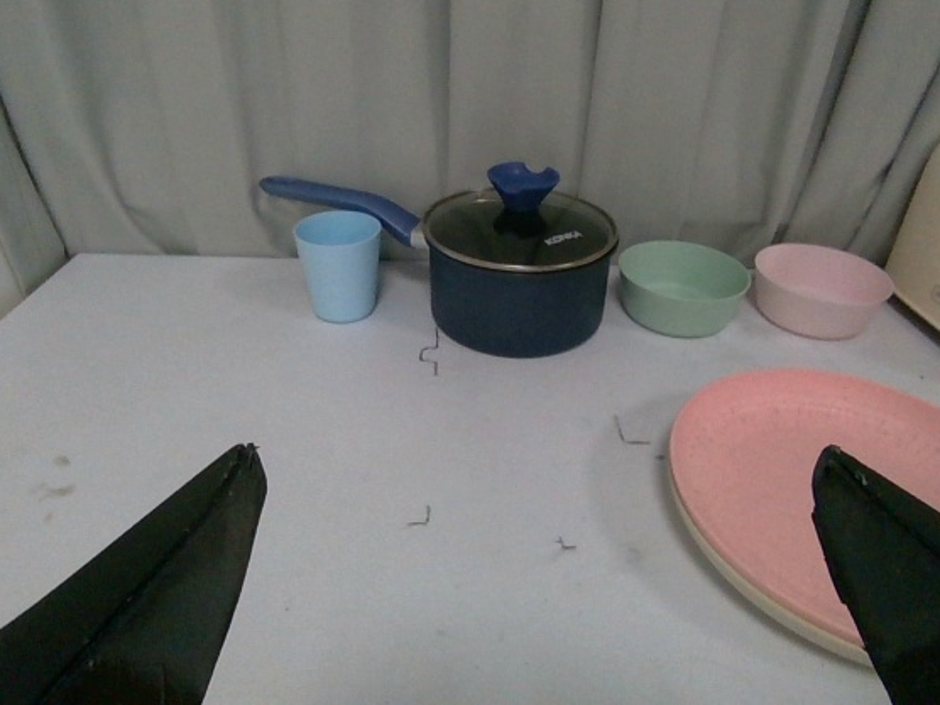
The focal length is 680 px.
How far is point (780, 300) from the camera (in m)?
0.61
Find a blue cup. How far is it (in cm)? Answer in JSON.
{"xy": [337, 266], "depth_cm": 57.5}
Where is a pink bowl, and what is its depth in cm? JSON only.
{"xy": [814, 308], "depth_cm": 59.0}
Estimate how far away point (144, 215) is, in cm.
68.5
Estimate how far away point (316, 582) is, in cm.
38.2
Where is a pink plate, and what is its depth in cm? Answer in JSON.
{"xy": [751, 435], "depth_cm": 47.1}
